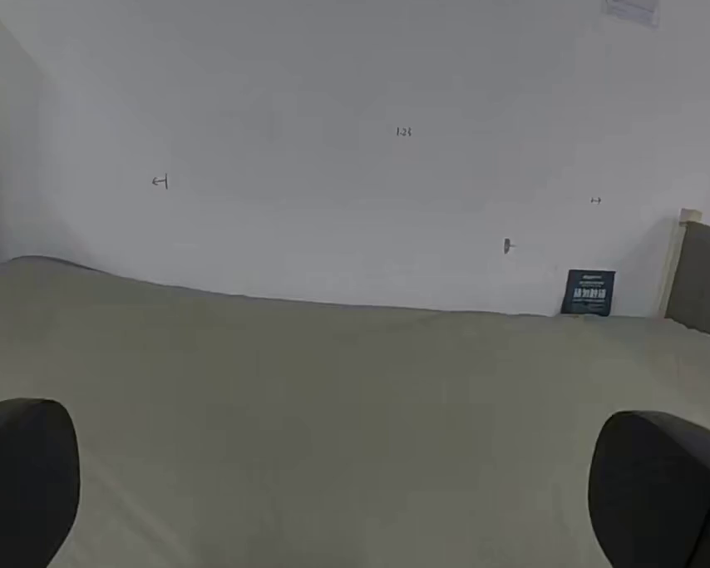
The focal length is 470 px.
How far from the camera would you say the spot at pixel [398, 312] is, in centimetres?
It's about 125.7 cm away.
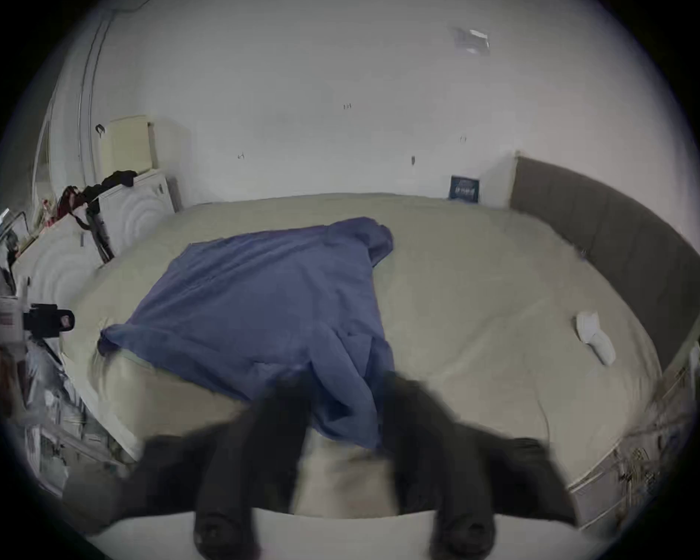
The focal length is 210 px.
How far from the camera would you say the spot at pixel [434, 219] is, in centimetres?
It's about 71.4 cm away.
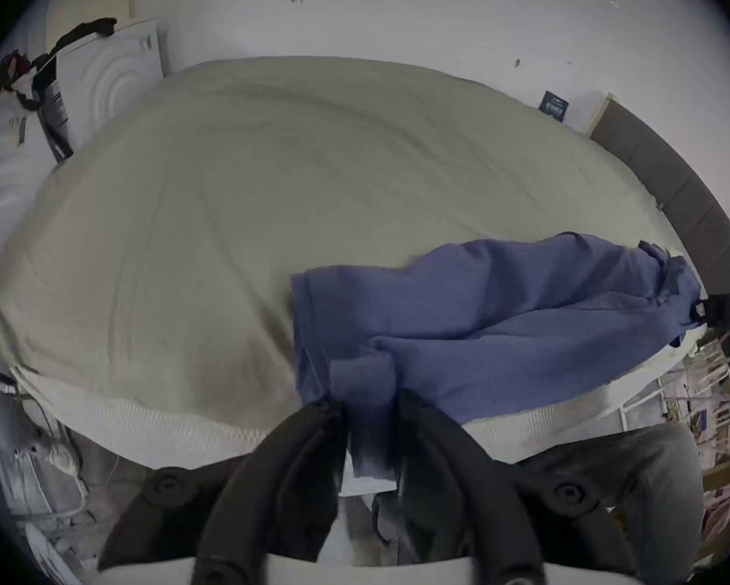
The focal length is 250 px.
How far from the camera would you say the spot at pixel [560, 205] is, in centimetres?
It's about 28.0 cm away.
